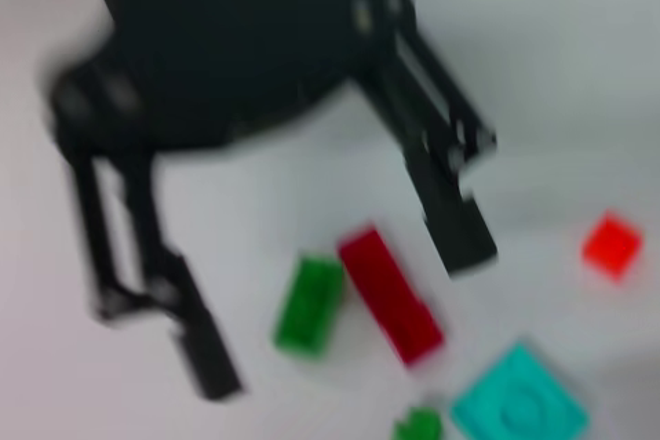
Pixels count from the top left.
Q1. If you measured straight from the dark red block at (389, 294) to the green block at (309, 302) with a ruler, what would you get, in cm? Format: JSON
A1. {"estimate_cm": 2.7}

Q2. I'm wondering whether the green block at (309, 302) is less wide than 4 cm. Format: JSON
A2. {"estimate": true}

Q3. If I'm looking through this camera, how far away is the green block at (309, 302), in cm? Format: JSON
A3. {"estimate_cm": 28.4}

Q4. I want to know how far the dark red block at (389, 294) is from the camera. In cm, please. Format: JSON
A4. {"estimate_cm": 28.8}

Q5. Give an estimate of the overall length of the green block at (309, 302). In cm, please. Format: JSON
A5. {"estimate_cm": 3.4}

